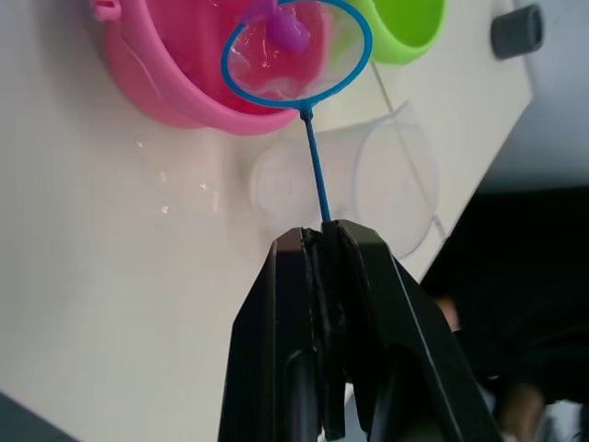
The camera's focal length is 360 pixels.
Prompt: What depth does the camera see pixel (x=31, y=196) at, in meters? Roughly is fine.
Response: The camera is 0.19 m from pixel (x=31, y=196).

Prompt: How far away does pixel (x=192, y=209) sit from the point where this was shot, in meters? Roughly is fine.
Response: 0.25 m or so.

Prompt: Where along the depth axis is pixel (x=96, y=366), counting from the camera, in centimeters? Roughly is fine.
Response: About 21 cm.

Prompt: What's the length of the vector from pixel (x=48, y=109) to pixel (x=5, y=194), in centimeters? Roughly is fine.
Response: Estimated: 5 cm.

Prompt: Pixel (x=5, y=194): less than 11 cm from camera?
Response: No.

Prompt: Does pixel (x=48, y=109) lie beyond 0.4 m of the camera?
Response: No.

